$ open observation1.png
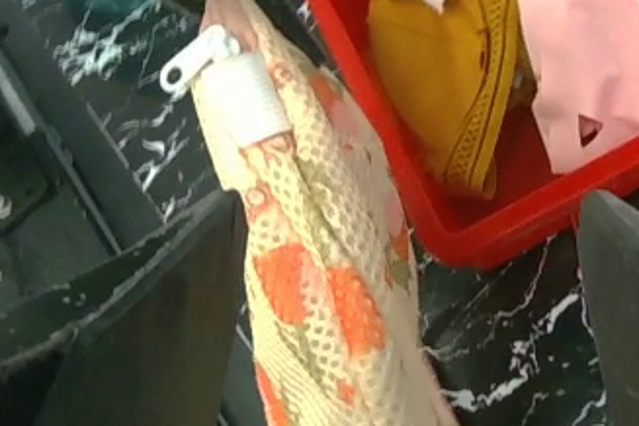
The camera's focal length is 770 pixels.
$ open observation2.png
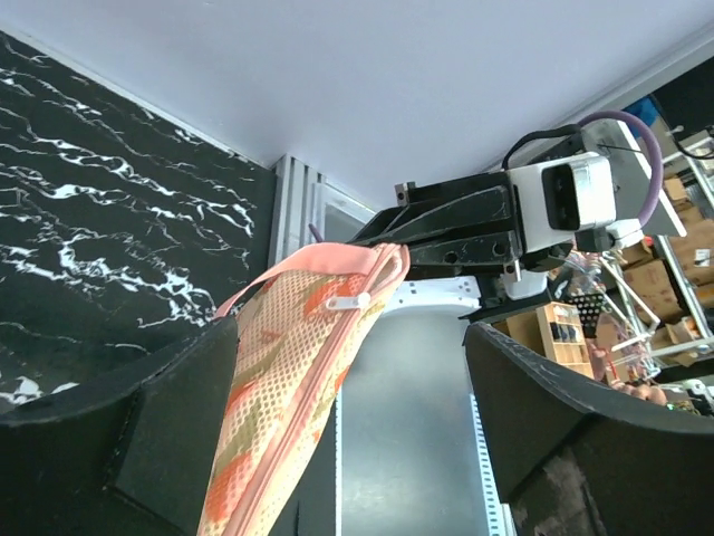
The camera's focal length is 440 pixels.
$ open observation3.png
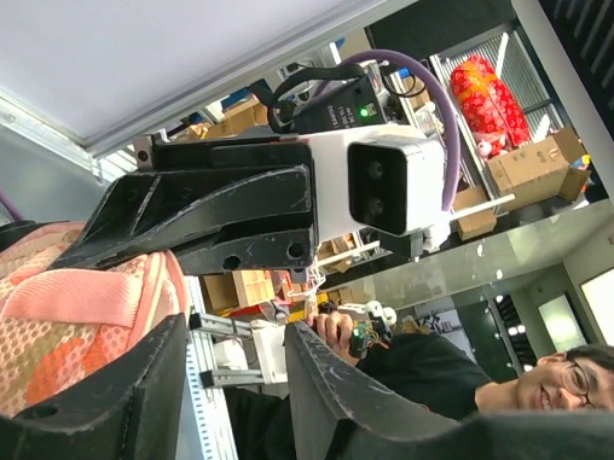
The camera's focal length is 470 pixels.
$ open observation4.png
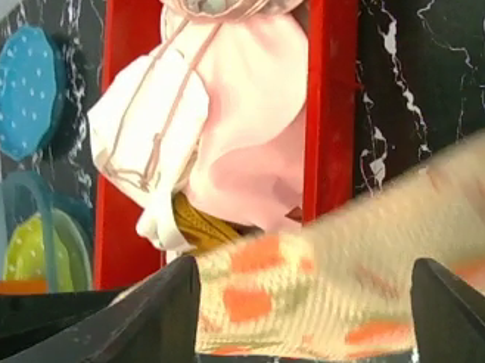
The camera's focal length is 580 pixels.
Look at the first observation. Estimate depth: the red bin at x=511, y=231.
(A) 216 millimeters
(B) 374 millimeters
(B)
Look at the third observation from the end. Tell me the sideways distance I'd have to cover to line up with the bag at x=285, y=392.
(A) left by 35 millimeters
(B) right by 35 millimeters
(A)
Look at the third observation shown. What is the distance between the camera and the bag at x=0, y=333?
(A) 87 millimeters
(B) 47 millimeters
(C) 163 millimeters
(C)
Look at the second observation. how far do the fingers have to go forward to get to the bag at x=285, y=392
12 millimeters.
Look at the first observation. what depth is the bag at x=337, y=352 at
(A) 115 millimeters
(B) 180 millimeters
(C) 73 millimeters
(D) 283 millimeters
(B)
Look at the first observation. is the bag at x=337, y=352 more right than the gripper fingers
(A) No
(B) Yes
(A)
